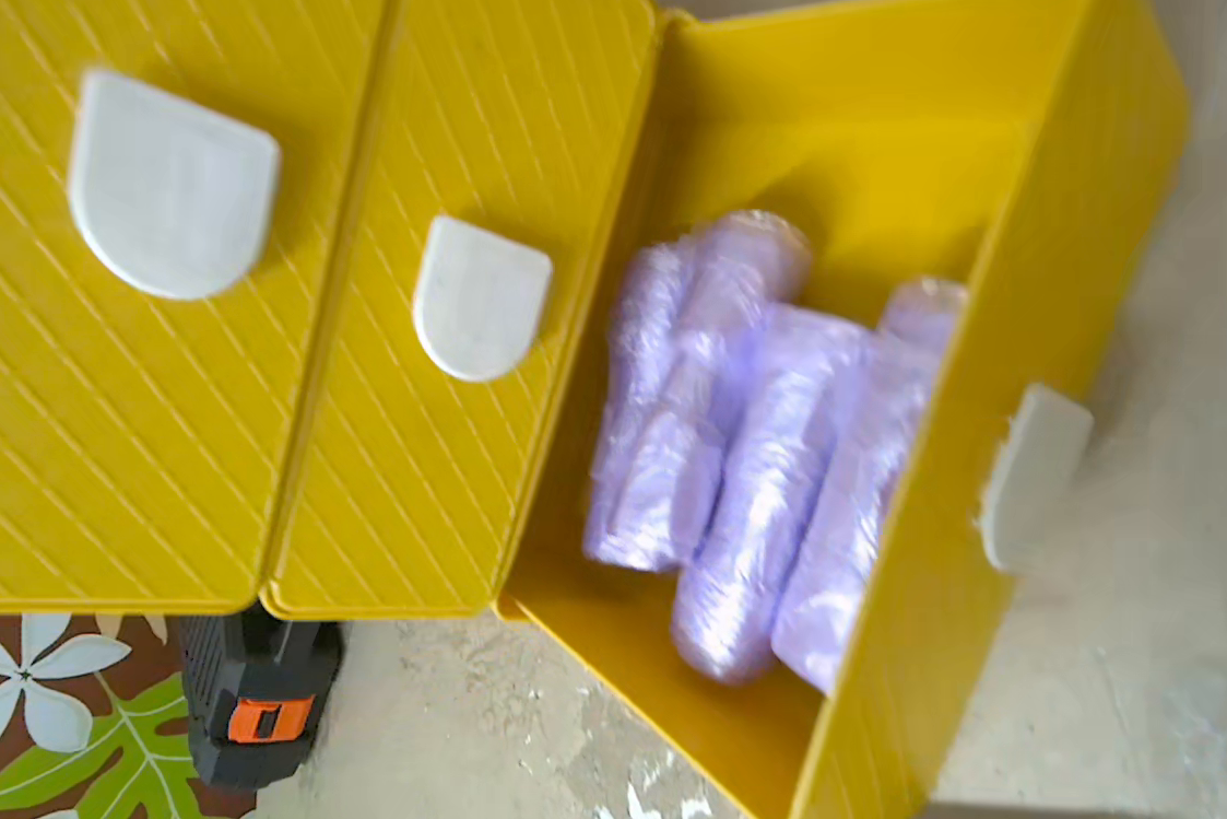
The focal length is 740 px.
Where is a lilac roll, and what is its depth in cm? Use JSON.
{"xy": [730, 586], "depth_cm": 22.4}
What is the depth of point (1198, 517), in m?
0.169
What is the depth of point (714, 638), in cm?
22.8
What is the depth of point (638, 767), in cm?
29.9
